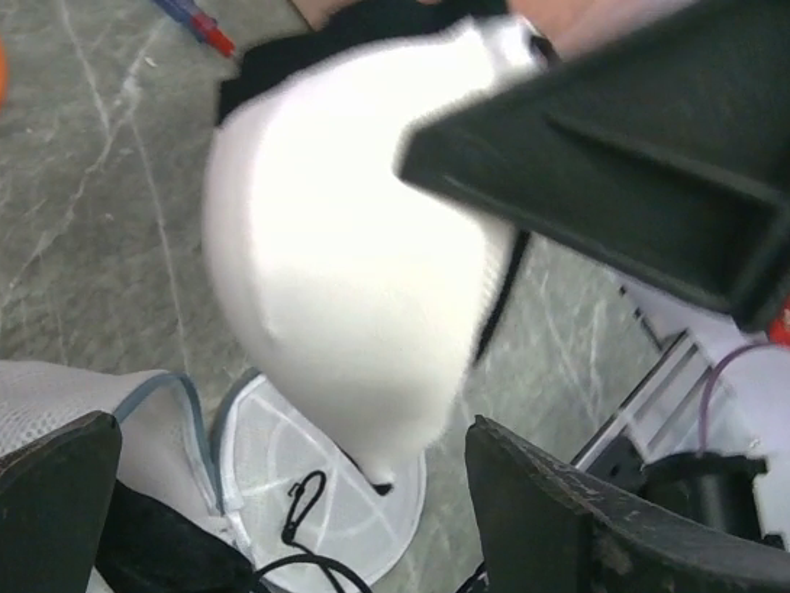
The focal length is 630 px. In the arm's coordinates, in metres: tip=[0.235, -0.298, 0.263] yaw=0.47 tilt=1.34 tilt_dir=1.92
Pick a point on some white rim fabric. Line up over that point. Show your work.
White rim fabric: at (357, 529)
Going straight down, the gripper lands at: (149, 515)
Offset right in the picture ≈ 0.154 m
Offset up in the picture ≈ 0.016 m (measured parallel to the ground, though from here the point appears below the landing spot)
Picture right, in the arm's axes = (cos(yaw), sin(yaw)) = (cos(0.47), sin(0.47)) = (0.892, 0.453)
Picture up, in the arm's axes = (-sin(yaw), cos(yaw)) = (-0.453, 0.892)
Move = offset right × picture right + offset up × picture up = 0.154 × (0.892, 0.453) + 0.016 × (-0.453, 0.892) = (0.130, 0.084) m
New position = tip + move = (0.235, -0.298) + (0.130, 0.084) = (0.365, -0.214) m
Length of the move = √(0.130² + 0.084²) = 0.155 m
Lined up before the move (within 0.02 m)? 0.155 ≥ 0.02, so no
